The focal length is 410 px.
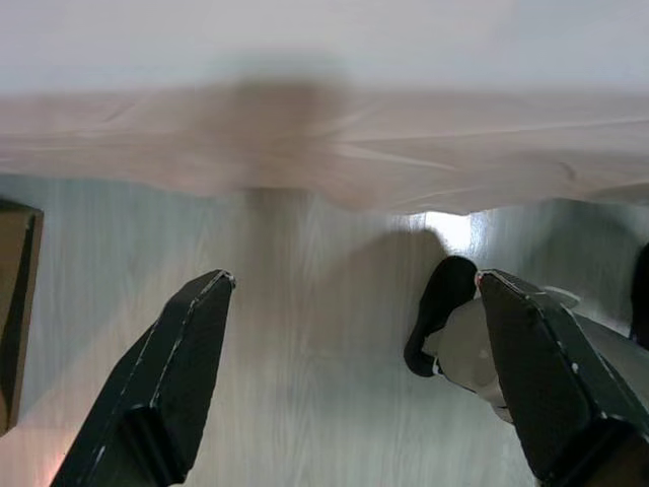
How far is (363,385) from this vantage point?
2.168 ft

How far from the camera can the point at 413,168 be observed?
1.005 ft

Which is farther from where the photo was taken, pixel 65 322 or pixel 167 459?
pixel 65 322

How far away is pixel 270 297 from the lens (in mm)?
673

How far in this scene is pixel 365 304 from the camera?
65.4cm

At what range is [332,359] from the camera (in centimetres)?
66.3

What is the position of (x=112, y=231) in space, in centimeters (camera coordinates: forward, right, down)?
(68.6, -36.1, -2.1)

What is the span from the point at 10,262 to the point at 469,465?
0.761 metres

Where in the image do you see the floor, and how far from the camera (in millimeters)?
[305,303], 666 millimeters

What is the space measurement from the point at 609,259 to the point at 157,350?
2.234ft

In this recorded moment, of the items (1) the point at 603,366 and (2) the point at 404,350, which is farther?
(2) the point at 404,350

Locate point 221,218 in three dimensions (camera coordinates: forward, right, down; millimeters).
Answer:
(673, -173, -42)

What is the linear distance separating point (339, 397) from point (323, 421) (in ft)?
0.161

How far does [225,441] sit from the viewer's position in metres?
0.689

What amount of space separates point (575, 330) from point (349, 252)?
57.5cm

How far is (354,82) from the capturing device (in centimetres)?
22.1

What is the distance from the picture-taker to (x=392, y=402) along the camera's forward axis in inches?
26.11
